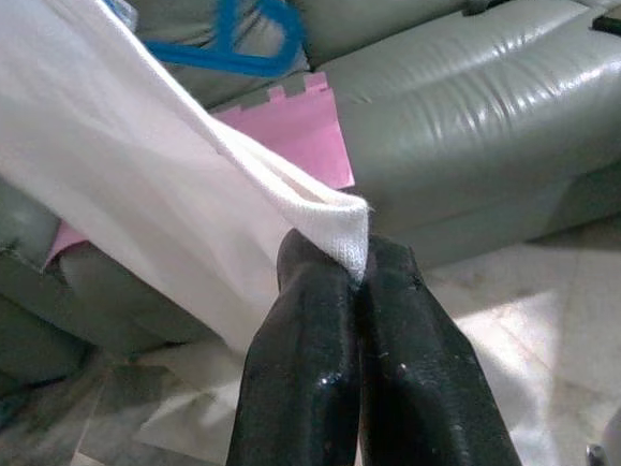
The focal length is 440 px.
**Question:** How far away from the viewer does the green sofa at (485, 105) sit? Reply in plain English.
**Answer:** Maybe 71.3 centimeters.

**Question:** Work out which of the spot at pixel (412, 268) and the spot at pixel (131, 426) is closer to the camera. Reply in plain English.
**Answer:** It's the spot at pixel (412, 268).

**Question:** Which of the spot at pixel (403, 79) or the spot at pixel (216, 391) is the shorter distance from the camera? Reply in plain English.
**Answer:** The spot at pixel (403, 79), by the look of it.

